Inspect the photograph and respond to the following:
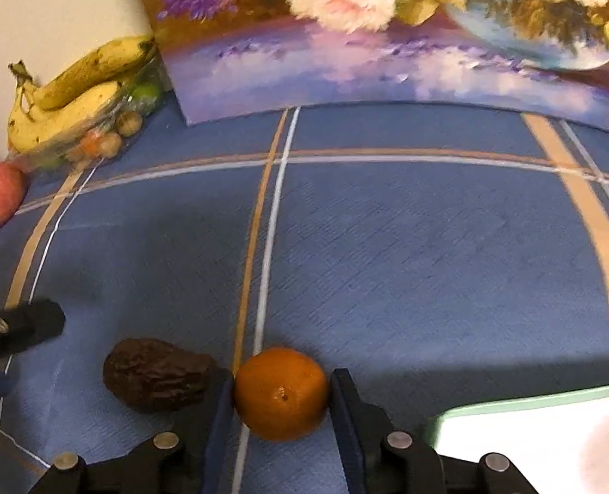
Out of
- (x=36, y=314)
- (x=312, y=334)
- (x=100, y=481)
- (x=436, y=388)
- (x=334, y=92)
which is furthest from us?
(x=334, y=92)

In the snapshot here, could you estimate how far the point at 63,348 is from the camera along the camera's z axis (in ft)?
0.539

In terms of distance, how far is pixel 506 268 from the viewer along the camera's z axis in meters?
0.145

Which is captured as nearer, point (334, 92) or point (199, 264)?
point (199, 264)

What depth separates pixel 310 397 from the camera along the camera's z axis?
0.345ft

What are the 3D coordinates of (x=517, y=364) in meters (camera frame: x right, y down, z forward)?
(0.096, 0.048, 0.119)

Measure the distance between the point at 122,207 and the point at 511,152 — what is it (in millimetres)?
281

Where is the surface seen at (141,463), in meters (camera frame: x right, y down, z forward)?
(-0.038, 0.050, 0.058)

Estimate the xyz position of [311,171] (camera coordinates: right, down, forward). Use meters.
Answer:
(0.005, -0.047, 0.203)

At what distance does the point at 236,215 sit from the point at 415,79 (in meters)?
0.169

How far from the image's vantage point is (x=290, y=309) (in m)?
0.154

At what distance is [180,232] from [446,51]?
0.228 meters

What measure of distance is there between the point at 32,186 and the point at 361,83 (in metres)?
0.378

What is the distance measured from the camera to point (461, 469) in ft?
0.214

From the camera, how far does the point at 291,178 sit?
20.2cm

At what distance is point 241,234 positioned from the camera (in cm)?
18.4

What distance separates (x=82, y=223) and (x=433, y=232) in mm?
252

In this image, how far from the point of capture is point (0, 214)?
25.9 cm

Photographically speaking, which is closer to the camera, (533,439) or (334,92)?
(533,439)

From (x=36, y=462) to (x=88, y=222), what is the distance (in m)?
0.184

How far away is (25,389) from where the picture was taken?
0.151 meters

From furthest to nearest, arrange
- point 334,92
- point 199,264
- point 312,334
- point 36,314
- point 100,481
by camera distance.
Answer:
point 334,92 → point 199,264 → point 312,334 → point 36,314 → point 100,481

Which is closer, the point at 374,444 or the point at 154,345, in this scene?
the point at 374,444
